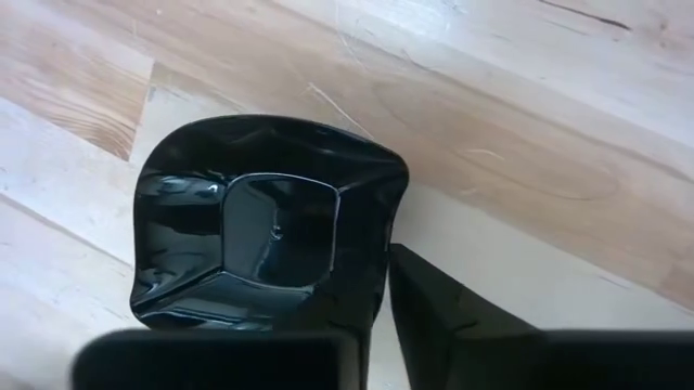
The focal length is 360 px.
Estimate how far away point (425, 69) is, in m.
0.117
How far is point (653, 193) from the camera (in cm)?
11.0
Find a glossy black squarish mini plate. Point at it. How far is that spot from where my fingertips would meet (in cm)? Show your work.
Where the fingertips would meet: pixel (381, 256), depth: about 10.9 cm
Glossy black squarish mini plate: pixel (268, 193), depth: about 10.3 cm
Forward = object depth - fingertip depth = 10.3 - 10.9 = -0.6 cm
Right of the fingertips: about -3.3 cm
Down from the fingertips: about -1.9 cm
Distance = sqrt(forward^2 + right^2 + down^2) = sqrt((-0.6)^2 + (-3.3)^2 + (-1.9)^2) = 3.9 cm
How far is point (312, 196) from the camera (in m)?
0.102
